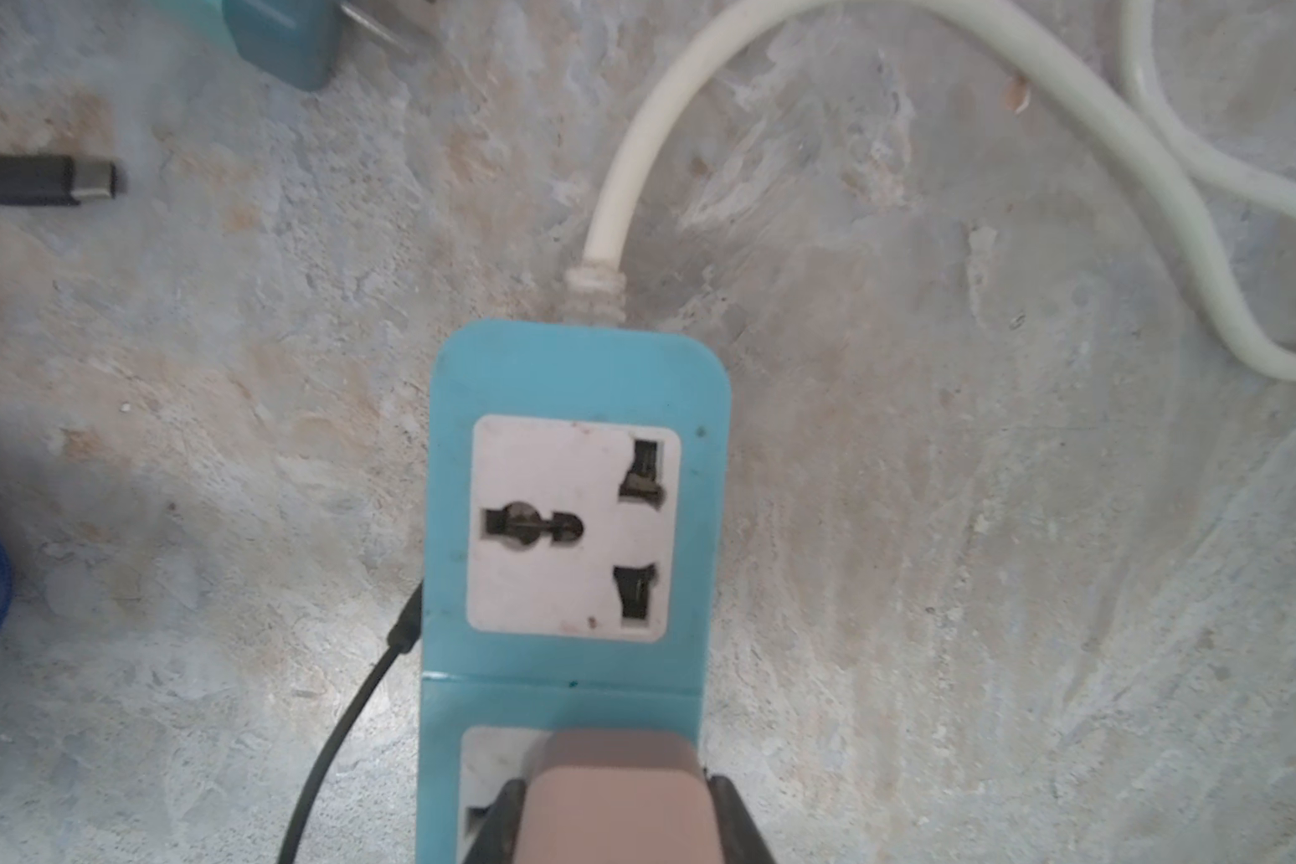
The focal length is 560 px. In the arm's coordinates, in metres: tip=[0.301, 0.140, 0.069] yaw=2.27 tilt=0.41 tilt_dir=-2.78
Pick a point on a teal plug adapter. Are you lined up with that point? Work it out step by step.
Teal plug adapter: pixel (265, 2)
Spot straight below the gripper: (586, 667)
Offset right in the image: about -0.059 m
Offset up in the image: about 0.128 m
Image right, in the arm's axes = (cos(yaw), sin(yaw)) = (cos(2.27), sin(2.27)) = (-0.644, 0.765)
Image up, in the arm's axes = (-sin(yaw), cos(yaw)) = (-0.765, -0.644)
Move = offset right * image right + offset up * image up = -0.059 * (-0.644, 0.765) + 0.128 * (-0.765, -0.644) = (-0.060, -0.128) m
Goal = tip + move = (0.301, 0.140) + (-0.060, -0.128) = (0.241, 0.012) m
Length of the move = sqrt((-0.060)^2 + (-0.128)^2) = 0.141 m
Lined up (within 0.02 m)? 0.141 >= 0.02, so no
